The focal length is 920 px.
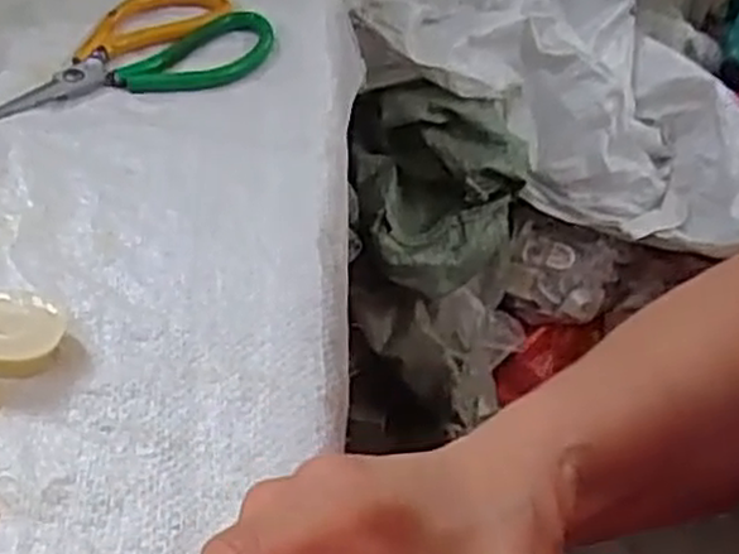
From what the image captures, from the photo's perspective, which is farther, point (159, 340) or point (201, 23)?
point (201, 23)

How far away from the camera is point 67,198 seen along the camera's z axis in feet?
1.435

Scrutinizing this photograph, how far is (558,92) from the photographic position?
114.4cm

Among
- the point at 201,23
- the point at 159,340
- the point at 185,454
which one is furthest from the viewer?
the point at 201,23

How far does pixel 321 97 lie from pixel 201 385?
0.746 ft

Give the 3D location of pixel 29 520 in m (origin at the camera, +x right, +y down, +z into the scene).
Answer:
(-0.125, 0.090, 0.319)

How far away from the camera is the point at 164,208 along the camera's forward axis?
0.445 metres

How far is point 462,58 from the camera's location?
1041 mm

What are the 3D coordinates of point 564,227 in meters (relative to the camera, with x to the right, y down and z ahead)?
(0.238, -0.061, 1.225)

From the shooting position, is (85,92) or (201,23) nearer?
(85,92)

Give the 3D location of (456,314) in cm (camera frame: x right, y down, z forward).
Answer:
(10.0, 4.7, 115.9)

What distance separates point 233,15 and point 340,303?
0.758 feet

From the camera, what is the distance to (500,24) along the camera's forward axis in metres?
1.103

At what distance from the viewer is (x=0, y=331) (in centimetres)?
35.5

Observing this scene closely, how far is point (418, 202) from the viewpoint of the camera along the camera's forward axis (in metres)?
1.108

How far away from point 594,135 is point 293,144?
0.733 meters

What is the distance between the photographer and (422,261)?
1.040m

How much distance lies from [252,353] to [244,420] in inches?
1.38

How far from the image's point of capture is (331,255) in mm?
452

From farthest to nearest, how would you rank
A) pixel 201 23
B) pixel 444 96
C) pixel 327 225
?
1. pixel 444 96
2. pixel 201 23
3. pixel 327 225

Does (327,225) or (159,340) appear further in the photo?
(327,225)

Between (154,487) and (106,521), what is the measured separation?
2.2cm

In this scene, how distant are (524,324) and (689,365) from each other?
0.951 meters
